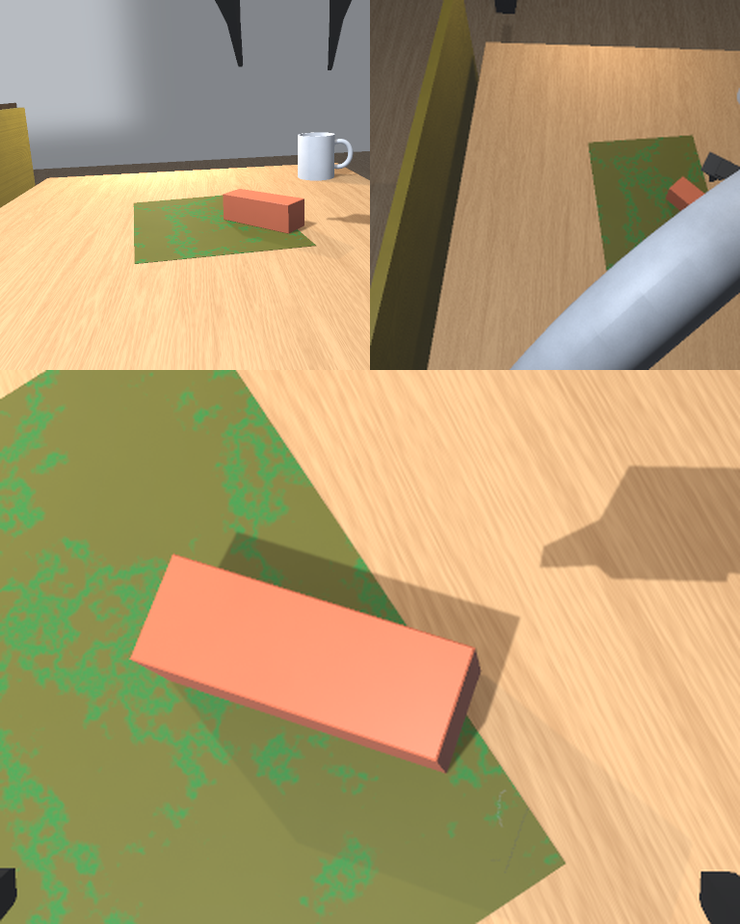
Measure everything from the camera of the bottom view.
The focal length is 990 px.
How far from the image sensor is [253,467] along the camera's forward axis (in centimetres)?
40.8

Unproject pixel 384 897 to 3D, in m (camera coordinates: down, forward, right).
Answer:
(0.091, 0.360, 0.005)

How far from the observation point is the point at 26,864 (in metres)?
0.384

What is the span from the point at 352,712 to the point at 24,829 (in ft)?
0.477

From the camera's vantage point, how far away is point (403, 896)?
359mm

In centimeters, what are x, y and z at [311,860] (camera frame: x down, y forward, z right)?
(7.9, 36.7, -2.2)

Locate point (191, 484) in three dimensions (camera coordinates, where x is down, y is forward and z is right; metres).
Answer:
(-0.067, 0.410, -0.074)

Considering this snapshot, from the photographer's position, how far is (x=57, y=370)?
433 millimetres

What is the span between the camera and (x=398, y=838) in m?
0.364

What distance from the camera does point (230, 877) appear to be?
37.1cm

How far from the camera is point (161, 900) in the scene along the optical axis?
0.373m

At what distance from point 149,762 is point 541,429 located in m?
0.203

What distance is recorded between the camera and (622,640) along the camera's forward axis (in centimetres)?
36.8

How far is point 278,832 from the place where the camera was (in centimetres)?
37.2
